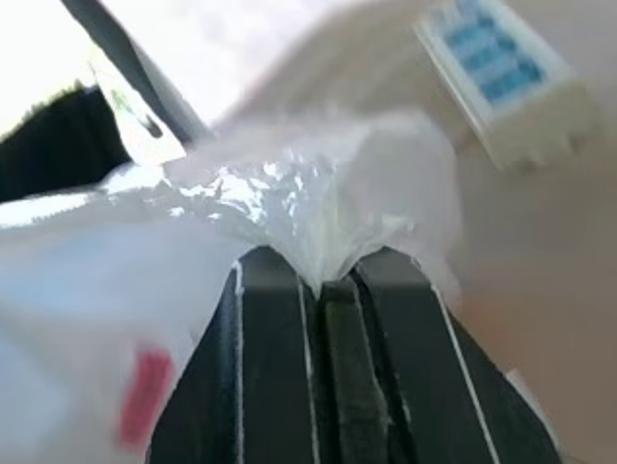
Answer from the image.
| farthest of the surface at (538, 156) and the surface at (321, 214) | The surface at (538, 156). |
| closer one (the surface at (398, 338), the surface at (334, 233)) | The surface at (398, 338). |
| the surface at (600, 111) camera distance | 40.5 centimetres. |
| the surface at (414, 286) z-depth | 8.4 centimetres. |
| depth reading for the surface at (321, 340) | 7.5 centimetres. |
